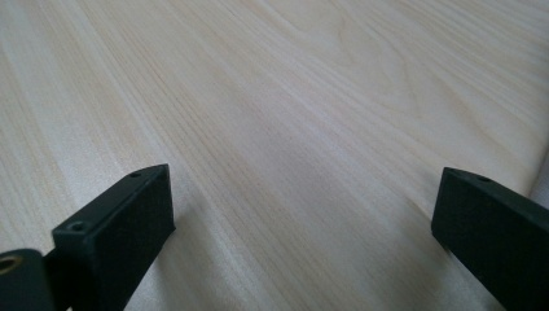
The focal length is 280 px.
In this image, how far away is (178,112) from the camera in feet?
0.394

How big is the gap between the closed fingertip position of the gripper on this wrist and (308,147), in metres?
0.011

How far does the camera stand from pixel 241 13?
0.491ft

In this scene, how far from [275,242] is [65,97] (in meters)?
0.112

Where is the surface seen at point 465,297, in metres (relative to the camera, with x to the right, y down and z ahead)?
(0.060, 0.044, 0.087)

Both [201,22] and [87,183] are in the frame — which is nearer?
[87,183]

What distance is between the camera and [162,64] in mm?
133

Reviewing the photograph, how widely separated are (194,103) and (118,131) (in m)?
0.033

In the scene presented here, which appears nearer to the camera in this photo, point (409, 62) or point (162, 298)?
point (162, 298)

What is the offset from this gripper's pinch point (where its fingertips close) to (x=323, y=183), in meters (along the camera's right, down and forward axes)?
(0.009, 0.004, -0.007)

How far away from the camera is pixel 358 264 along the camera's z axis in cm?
9.2

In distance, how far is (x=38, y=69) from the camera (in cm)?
13.2

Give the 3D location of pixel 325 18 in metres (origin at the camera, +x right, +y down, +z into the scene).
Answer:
(0.027, -0.072, 0.148)

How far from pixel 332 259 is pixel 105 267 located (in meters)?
0.066

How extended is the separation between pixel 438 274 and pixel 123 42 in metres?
0.167

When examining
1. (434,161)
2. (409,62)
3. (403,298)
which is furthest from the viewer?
(409,62)

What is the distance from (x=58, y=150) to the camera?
11.2cm

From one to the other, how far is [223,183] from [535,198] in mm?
113

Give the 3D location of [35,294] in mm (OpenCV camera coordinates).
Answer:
(-37, 22, 44)

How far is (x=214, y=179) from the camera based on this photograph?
0.106 m

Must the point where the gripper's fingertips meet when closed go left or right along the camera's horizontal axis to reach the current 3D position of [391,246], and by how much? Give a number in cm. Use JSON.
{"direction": "right", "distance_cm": 3.1}

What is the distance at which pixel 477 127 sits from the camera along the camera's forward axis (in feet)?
0.382

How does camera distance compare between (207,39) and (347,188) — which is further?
(207,39)

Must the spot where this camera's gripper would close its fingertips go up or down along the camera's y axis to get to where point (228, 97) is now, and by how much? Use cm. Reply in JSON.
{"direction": "up", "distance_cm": 3.2}

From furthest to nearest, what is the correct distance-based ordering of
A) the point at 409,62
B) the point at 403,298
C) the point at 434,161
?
the point at 409,62 > the point at 434,161 > the point at 403,298

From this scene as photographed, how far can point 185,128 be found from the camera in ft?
0.382

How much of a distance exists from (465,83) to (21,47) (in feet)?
0.700
